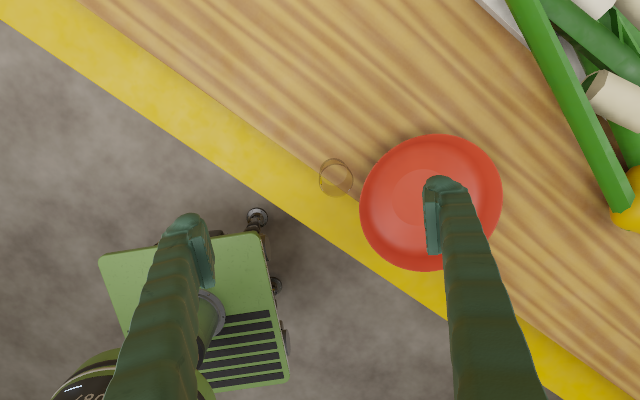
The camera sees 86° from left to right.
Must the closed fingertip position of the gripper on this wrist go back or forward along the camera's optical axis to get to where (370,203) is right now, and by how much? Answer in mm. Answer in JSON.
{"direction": "forward", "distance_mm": 428}

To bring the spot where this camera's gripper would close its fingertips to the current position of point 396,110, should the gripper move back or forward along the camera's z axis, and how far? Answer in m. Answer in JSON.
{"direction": "forward", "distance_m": 0.403}

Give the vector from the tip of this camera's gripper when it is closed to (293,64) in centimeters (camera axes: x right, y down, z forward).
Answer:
(-4.4, -25.5, 37.8)

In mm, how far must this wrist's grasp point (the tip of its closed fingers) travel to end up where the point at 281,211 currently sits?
1365

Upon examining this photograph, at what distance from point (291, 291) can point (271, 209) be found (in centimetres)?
43.3

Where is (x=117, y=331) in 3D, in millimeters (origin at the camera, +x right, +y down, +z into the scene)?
(-1026, 666, 1745)

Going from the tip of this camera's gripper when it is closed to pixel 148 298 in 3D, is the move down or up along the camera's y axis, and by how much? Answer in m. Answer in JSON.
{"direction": "down", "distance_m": 0.024}

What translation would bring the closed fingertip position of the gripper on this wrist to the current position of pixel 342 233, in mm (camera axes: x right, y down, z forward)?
(53, 59, 532)

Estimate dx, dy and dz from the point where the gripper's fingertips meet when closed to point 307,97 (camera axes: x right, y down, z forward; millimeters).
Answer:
(-20, -202, 393)

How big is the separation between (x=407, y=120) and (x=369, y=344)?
1.468m

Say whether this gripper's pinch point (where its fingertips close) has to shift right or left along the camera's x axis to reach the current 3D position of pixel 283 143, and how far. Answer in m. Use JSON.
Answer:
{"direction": "left", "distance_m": 0.066}

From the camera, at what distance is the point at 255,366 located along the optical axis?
3.921 feet

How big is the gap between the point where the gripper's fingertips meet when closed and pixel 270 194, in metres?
0.515

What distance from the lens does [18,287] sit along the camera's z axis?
166.7 cm

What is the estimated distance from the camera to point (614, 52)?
0.543m

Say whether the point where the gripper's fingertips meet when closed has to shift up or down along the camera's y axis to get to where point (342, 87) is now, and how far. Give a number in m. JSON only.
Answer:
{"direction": "up", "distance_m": 0.219}

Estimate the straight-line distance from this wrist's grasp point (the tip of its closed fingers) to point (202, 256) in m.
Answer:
0.076

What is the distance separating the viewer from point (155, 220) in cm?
158.7

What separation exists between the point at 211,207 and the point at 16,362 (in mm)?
1362

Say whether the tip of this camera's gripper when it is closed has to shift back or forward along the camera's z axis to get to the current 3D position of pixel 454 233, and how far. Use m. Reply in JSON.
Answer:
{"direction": "back", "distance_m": 0.082}
